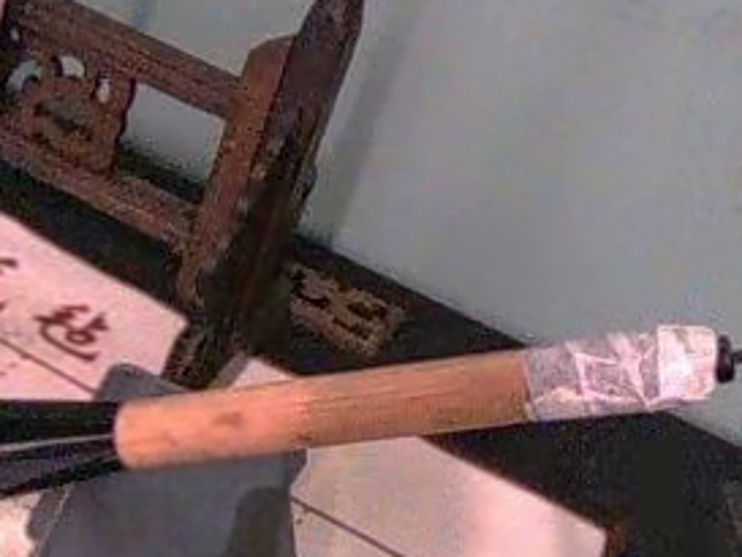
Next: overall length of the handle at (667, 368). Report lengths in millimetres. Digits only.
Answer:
115
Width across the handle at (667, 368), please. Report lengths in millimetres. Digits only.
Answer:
12
